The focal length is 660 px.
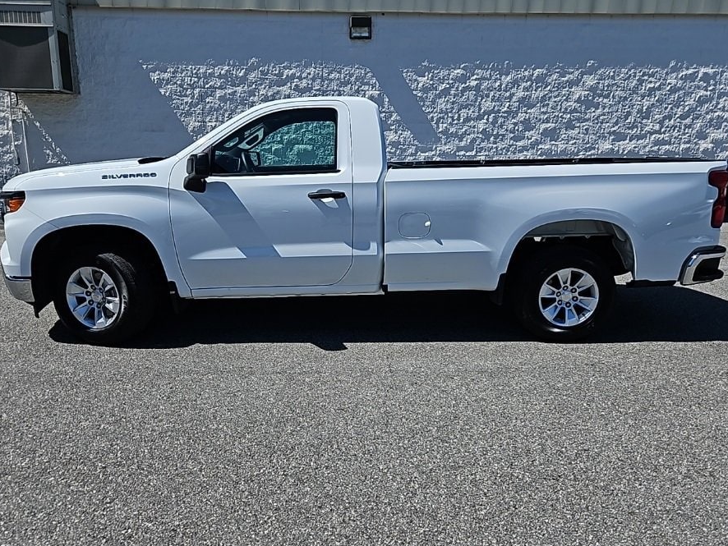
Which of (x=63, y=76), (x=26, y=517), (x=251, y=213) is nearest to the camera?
(x=26, y=517)

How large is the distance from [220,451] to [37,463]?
0.94 metres

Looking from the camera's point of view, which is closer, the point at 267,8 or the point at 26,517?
the point at 26,517

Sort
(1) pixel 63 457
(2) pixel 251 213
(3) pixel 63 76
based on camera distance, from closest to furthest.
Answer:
(1) pixel 63 457, (2) pixel 251 213, (3) pixel 63 76

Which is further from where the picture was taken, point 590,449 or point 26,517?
point 590,449

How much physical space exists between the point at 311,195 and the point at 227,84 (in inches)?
309

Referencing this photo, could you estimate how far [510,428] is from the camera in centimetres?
387

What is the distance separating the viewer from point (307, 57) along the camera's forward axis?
1218 centimetres

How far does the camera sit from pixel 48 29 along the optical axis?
1124 cm

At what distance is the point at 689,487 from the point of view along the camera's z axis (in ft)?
10.5

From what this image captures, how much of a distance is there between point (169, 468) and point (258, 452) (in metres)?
0.47

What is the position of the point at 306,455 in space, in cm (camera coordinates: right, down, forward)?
(-31, 98, 355)

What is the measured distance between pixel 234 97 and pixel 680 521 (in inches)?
432

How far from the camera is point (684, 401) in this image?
429 cm

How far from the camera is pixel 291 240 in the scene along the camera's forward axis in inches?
207

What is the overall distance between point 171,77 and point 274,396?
9.40 m

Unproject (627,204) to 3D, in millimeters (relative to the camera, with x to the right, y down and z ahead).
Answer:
(2109, -546, 5295)

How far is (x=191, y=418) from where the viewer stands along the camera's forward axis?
4024 millimetres

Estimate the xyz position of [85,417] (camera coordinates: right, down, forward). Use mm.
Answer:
(-1697, 883, 4021)

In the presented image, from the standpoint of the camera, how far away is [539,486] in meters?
3.22

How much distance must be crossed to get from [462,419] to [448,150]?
9293 millimetres

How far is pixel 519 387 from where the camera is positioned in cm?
451
